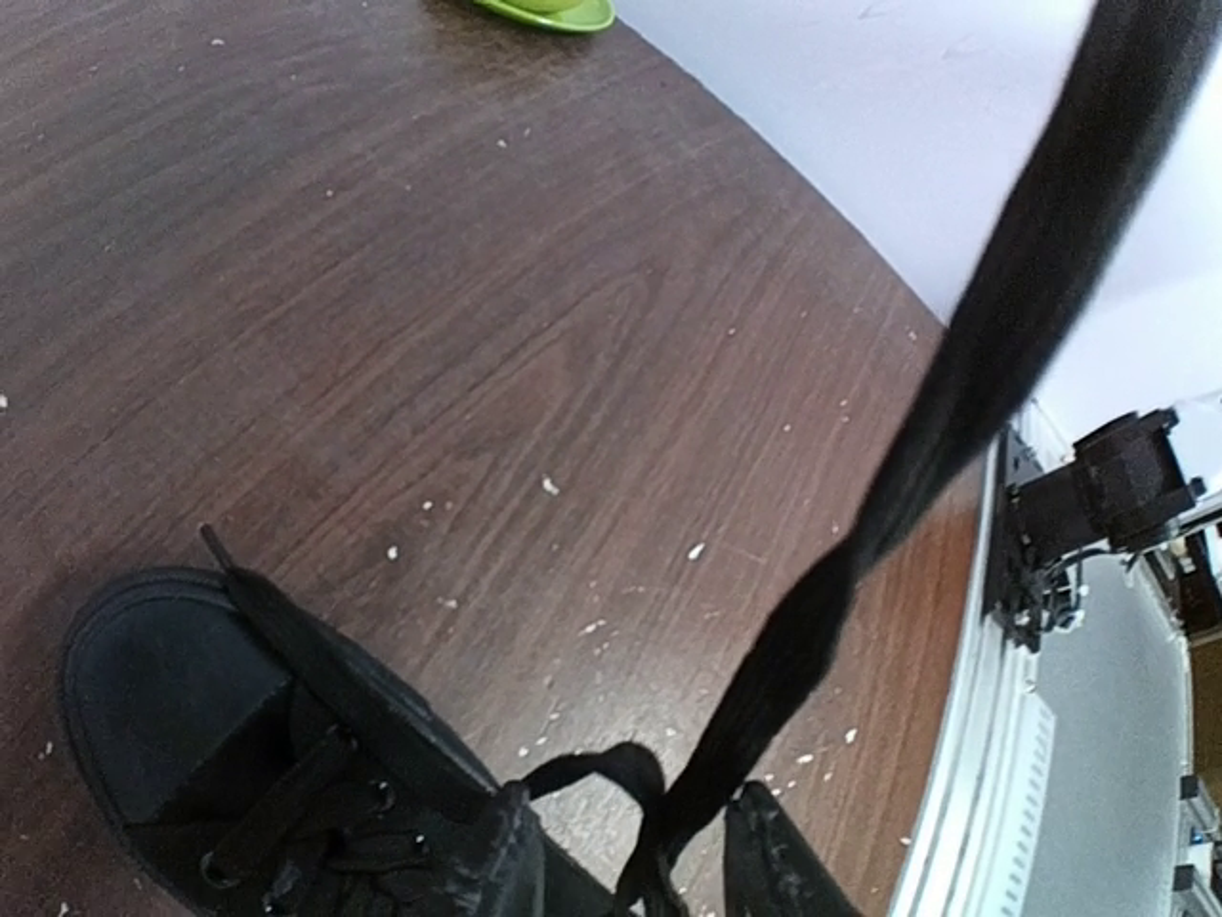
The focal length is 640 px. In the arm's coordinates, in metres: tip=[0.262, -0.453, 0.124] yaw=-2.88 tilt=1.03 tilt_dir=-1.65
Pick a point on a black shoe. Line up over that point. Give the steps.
Black shoe: at (260, 763)
Where the gripper would land: (456, 801)
Offset right in the picture ≈ -0.059 m
Offset up in the picture ≈ 0.002 m
Picture right, in the arm's axes = (cos(yaw), sin(yaw)) = (cos(-2.88), sin(-2.88)) = (-0.966, -0.259)
Picture up, in the arm's axes = (-sin(yaw), cos(yaw)) = (0.259, -0.966)
Move = offset right × picture right + offset up × picture up = -0.059 × (-0.966, -0.259) + 0.002 × (0.259, -0.966) = (0.058, 0.013) m
Target = tip + move = (0.262, -0.453) + (0.058, 0.013) = (0.320, -0.440) m
Length of the move = √(0.058² + 0.013²) = 0.059 m
Already lined up (within 0.02 m)? 0.059 ≥ 0.02, so no
